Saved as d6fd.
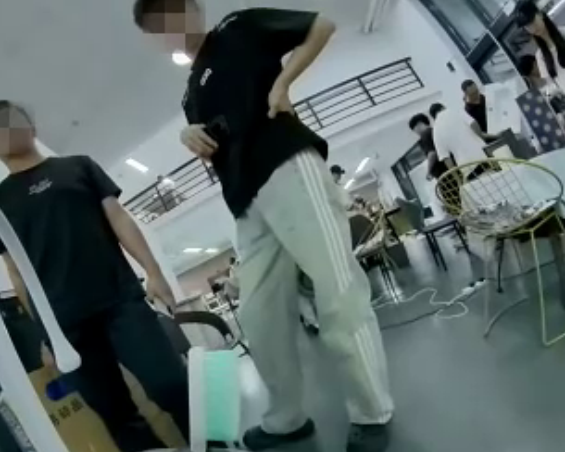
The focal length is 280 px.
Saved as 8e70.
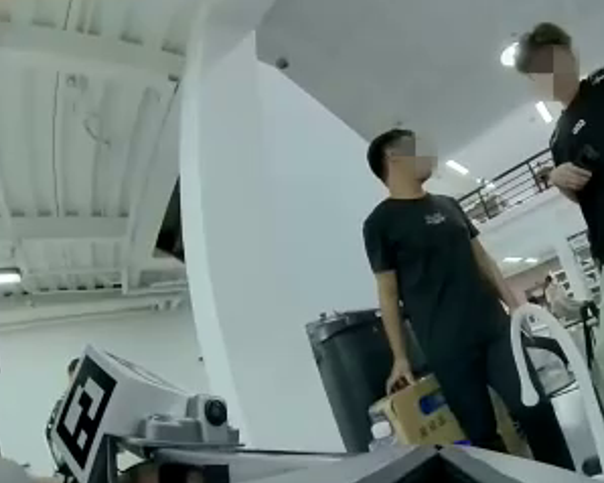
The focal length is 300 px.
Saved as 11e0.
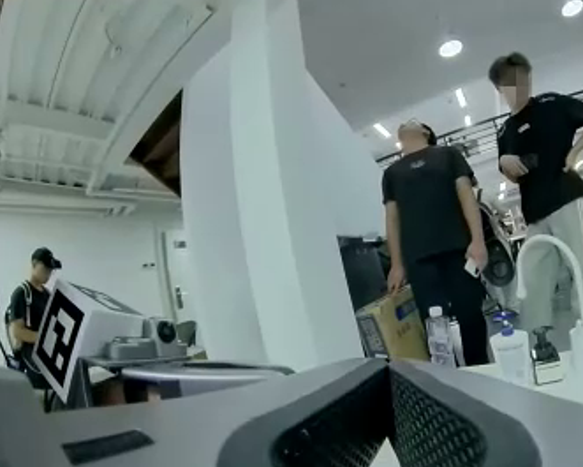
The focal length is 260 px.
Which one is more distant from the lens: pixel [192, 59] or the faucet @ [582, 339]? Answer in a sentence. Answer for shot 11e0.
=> The more distant is pixel [192, 59].
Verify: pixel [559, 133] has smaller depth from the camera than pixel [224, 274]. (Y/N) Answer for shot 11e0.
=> Y.
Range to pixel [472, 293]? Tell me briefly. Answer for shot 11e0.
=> Depth: 39.8 in.
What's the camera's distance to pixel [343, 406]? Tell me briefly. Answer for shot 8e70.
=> About 43.9 in.
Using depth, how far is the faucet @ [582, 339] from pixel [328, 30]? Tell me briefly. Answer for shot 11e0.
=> Roughly 244.3 in in a straight line.
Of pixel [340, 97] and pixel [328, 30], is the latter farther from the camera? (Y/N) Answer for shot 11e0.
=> N.
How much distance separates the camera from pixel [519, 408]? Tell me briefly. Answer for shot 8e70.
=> 28.0 in from the camera.
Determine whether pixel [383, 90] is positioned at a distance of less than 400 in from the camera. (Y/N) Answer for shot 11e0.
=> Y.
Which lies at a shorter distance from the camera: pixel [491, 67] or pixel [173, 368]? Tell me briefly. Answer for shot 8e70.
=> Pixel [173, 368], by the look of it.
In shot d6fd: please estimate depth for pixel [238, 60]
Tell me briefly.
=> Maybe 35.5 in.
